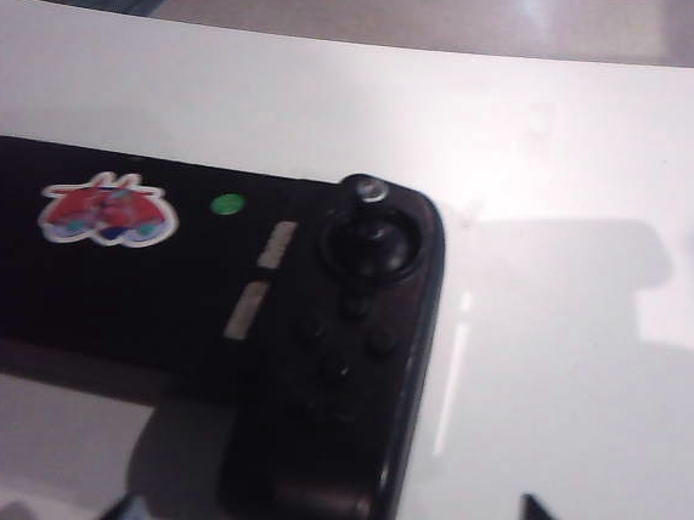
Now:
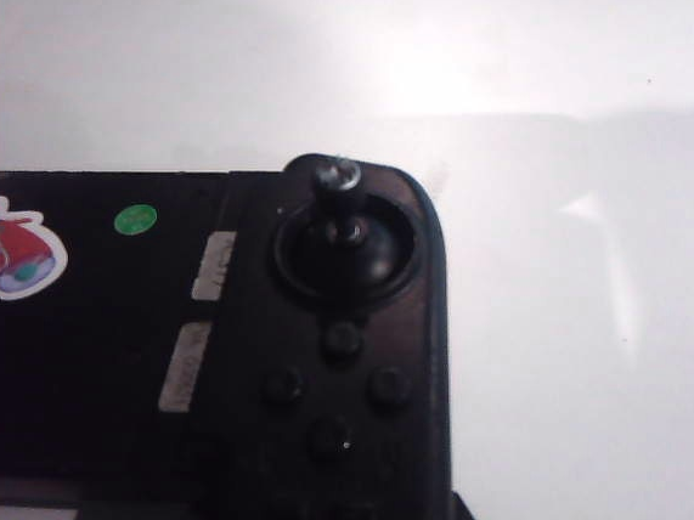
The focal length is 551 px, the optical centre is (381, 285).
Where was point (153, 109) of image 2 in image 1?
[297, 121]
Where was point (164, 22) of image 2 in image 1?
[315, 61]
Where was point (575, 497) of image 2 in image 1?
[559, 443]
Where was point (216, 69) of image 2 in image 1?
[348, 100]
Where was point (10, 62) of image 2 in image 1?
[197, 71]
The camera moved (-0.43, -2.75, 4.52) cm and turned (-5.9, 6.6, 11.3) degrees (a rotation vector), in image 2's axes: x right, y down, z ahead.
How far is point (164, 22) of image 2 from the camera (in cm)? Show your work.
In image 1: (315, 61)
Lens distortion: small
With the camera's turn undone = (315, 61) rotated by (5.9, -6.6, -11.3) degrees = (193, 11)
Disparity in x = 193 − 164 = 29 px
Pixels from centre = 193 − 381 = -188 px
Depth = (focal length × move right − pixels from centre × move ahead) ÷ disparity = (551 × (-0.43) − (-188) × 4.52) ÷ 29 = (-236.93 − (-849.76)) ÷ 29 = 612.83 ÷ 29 = 21.1 cm
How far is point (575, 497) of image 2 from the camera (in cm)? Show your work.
In image 1: (559, 443)
Lens distortion: small
With the camera's turn undone = (559, 443) rotated by (5.9, -6.6, -11.3) degrees = (509, 350)
Disparity in y = 350 − 497 = -147 px
Pixels from centre = 350 − 285 = 65 px
Depth = (focal length × move down − pixels from centre × move ahead) ÷ disparity = (551 × (-2.75) − 65 × 4.52) ÷ (-147) = (-1515.25 − 293.8) ÷ (-147) = -1809.05 ÷ (-147) = 12.3 cm
